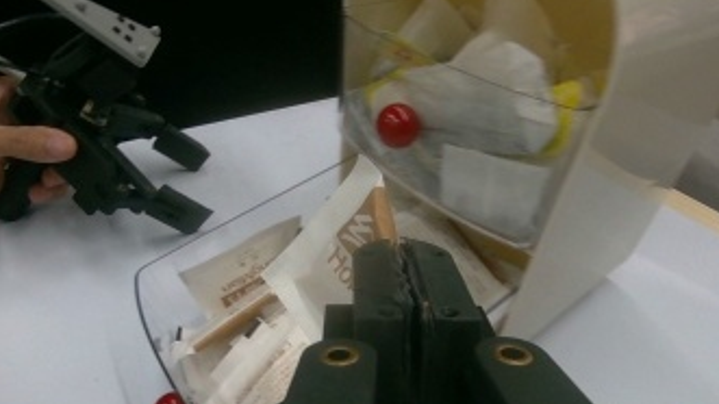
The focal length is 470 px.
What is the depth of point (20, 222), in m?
0.329
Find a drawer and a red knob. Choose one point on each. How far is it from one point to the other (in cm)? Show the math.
Drawer: at (148, 287), depth ~ 22.3 cm
Red knob: at (398, 122), depth ~ 17.9 cm
Difference across the image ~ 13.2 cm
Depth difference = 22.3 - 17.9 = 4.4 cm
Straight-line distance = sqrt(difference across the image**2 + depth difference**2) = sqrt(13.2**2 + 4.4**2) = 13.9 cm
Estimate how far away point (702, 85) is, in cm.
19.7
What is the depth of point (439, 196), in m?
0.194
